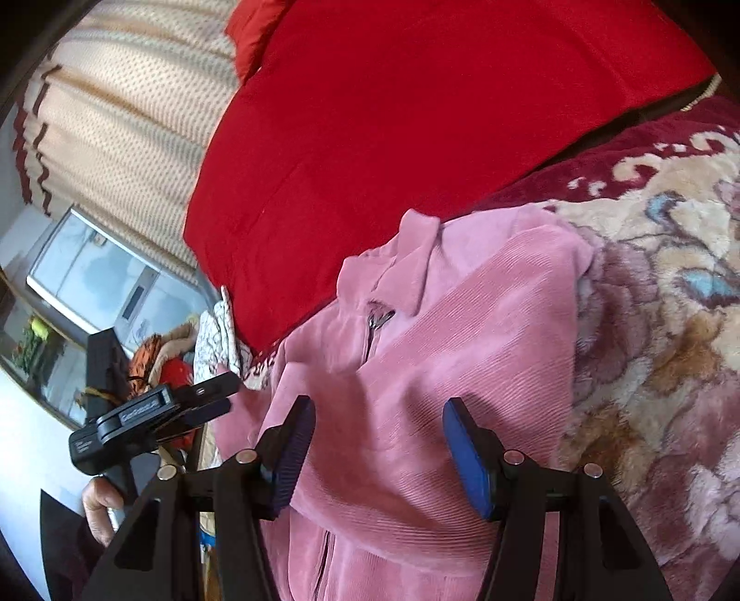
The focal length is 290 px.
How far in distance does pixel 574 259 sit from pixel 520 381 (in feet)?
0.25

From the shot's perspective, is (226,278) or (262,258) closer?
(262,258)

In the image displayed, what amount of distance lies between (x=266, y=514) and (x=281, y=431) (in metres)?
0.04

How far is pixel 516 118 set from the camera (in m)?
0.23

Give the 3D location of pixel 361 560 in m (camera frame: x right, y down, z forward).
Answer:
(-0.009, 0.157, 0.142)

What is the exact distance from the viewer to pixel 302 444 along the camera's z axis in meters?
0.10

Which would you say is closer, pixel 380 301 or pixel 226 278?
pixel 380 301

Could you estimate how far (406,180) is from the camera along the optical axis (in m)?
0.35

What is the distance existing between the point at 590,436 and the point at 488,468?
0.08 metres

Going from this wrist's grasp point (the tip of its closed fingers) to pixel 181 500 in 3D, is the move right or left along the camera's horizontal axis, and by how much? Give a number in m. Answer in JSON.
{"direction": "left", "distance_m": 0.057}

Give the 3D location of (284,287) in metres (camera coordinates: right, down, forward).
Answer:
(-0.196, -0.080, 0.596)

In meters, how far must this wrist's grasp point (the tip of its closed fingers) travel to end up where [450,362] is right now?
0.05

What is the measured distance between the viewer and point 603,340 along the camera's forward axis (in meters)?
0.12

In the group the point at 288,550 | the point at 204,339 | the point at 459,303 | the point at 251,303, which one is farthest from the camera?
the point at 204,339

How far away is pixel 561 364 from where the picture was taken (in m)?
0.11

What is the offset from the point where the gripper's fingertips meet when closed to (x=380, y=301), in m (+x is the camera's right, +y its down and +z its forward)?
(0.004, -0.057, 0.121)

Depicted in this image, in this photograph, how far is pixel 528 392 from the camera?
0.11 meters

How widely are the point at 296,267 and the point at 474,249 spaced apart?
417 mm

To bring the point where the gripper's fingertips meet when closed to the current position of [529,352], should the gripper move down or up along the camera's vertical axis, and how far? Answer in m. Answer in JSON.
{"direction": "up", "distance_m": 0.024}

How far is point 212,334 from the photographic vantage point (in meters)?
0.80

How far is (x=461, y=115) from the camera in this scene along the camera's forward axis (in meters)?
0.26

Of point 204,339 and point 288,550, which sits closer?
point 288,550

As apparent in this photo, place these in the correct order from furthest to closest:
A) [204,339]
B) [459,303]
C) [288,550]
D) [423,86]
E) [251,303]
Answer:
[204,339] > [251,303] > [423,86] > [288,550] > [459,303]

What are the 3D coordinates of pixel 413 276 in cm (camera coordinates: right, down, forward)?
(3.3, -4.1, 23.7)

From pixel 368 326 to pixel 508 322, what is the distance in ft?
0.57

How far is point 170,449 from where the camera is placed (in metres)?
0.72

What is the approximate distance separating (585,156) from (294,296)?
56.2 cm
